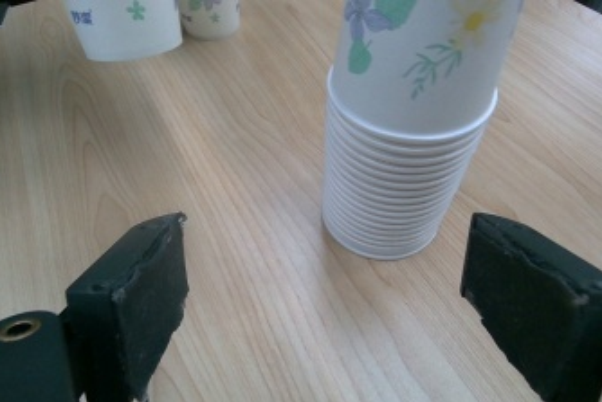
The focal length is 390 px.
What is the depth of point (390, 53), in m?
0.131
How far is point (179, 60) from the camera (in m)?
0.353
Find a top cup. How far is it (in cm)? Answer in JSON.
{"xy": [422, 49], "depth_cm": 12.7}
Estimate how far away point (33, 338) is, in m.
0.061
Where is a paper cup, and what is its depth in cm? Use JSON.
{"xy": [127, 29], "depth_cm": 19.3}
